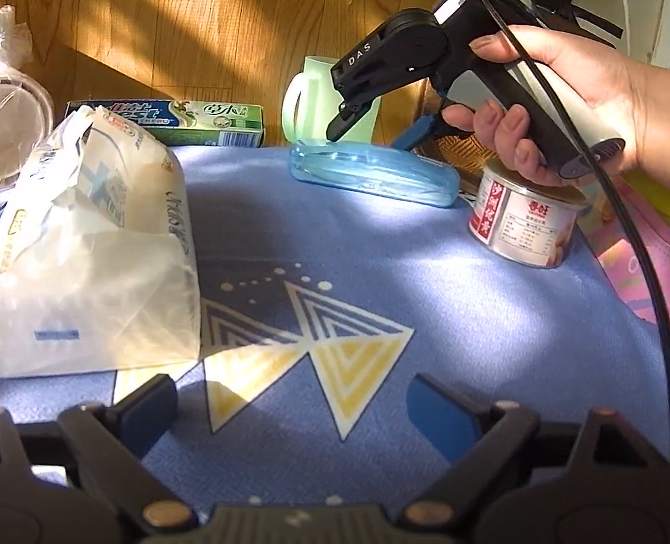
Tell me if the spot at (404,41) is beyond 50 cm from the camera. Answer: no
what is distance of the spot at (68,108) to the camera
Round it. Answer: 36 cm
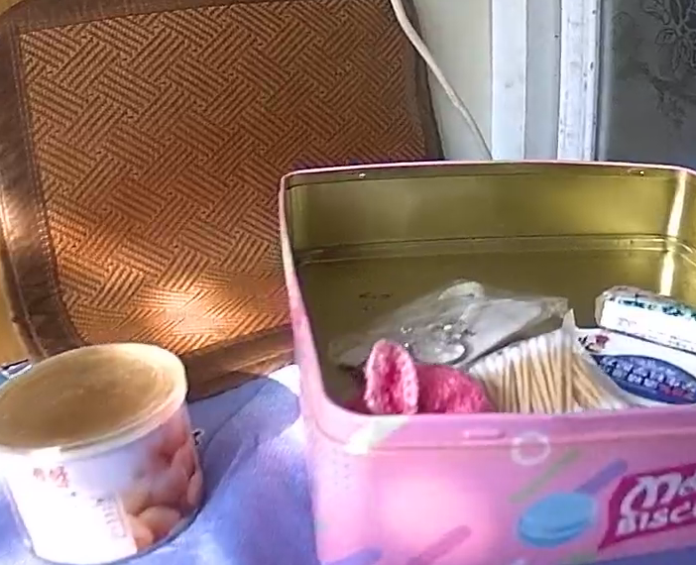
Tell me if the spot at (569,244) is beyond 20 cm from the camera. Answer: yes
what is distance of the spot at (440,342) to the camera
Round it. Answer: 35 cm
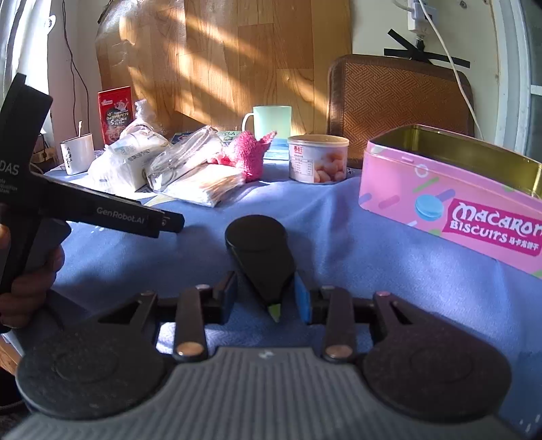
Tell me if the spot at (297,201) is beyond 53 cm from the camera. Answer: no
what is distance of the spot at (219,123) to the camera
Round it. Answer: 63 cm
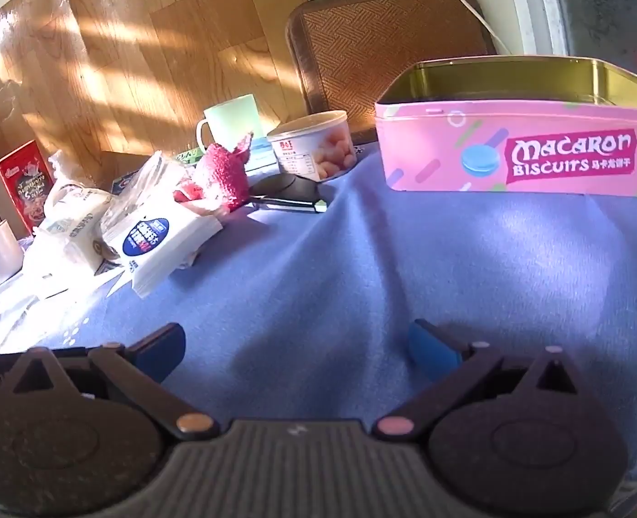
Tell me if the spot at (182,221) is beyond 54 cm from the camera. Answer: no
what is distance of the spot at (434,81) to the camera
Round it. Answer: 45 cm
